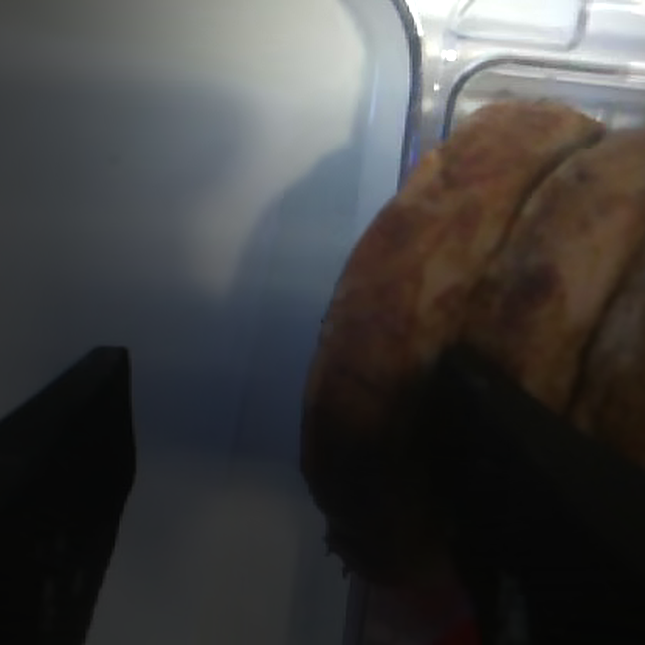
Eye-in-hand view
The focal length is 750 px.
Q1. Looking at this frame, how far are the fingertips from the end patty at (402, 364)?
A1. 0.023 m

